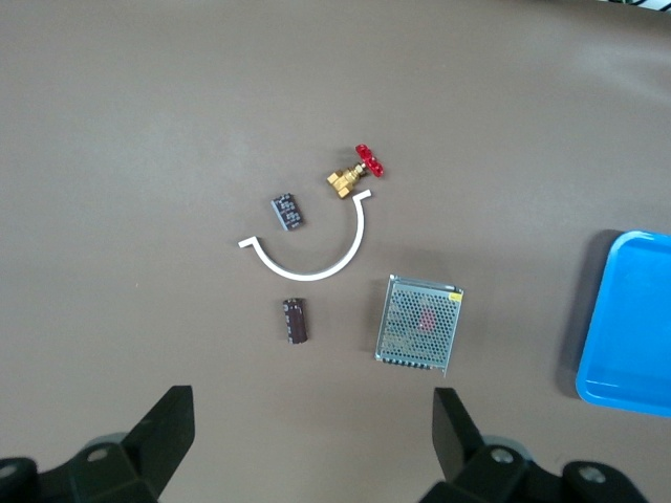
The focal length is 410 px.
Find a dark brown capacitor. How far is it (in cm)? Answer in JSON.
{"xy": [295, 316], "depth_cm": 58.6}
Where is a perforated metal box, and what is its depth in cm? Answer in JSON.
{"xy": [420, 314], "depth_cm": 57.1}
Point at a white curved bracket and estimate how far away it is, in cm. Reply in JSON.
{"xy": [337, 267], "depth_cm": 57.5}
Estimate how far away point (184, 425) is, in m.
0.14
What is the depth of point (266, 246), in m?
0.59
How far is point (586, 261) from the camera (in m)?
0.60
